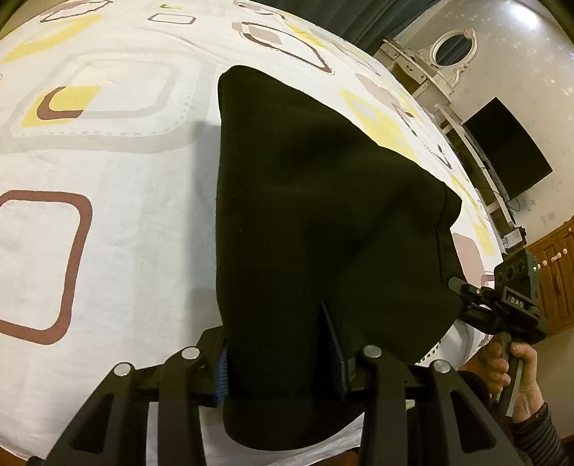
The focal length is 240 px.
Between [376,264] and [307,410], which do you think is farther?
[376,264]

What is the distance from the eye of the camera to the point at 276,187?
0.404 feet

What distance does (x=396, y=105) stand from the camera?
2.068 ft

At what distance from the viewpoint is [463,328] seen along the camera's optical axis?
0.843ft

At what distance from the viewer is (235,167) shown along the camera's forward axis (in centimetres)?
11.7

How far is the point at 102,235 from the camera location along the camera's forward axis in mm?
110

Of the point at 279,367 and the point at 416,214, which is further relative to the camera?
the point at 416,214

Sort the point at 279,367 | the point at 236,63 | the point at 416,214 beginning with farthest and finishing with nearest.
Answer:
the point at 236,63
the point at 416,214
the point at 279,367

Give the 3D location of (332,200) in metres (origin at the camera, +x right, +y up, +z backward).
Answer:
(0.028, 0.020, -0.144)

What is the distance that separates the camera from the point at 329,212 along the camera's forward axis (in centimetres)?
13.9

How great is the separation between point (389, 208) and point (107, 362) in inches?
8.69

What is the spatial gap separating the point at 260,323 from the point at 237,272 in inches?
0.94

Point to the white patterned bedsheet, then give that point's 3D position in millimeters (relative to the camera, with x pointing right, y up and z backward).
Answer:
(103, 203), at (-117, 21, -118)

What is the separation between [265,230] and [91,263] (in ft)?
0.34

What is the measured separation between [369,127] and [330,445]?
0.45 m

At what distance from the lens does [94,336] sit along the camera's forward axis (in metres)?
0.08

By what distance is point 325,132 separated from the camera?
0.543 ft

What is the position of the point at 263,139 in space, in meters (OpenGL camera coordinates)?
(-0.014, 0.055, -0.132)
